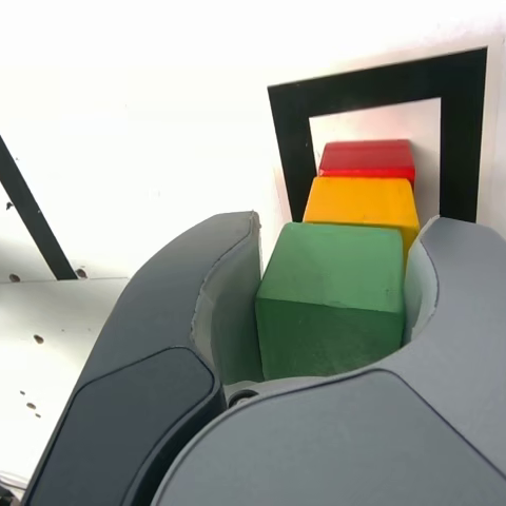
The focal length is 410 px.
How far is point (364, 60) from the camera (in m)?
0.18
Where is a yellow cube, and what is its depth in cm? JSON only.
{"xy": [362, 203], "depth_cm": 15.4}
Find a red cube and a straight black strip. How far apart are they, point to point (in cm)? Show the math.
Red cube: pixel (368, 159), depth ~ 18.1 cm
Straight black strip: pixel (4, 169), depth ~ 26.4 cm
Difference across the image ~ 21.3 cm
Depth difference = 26.4 - 18.1 = 8.3 cm
Distance = sqrt(difference across the image**2 + depth difference**2) = sqrt(21.3**2 + 8.3**2) = 22.9 cm
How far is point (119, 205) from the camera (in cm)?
25.9
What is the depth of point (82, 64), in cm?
21.5
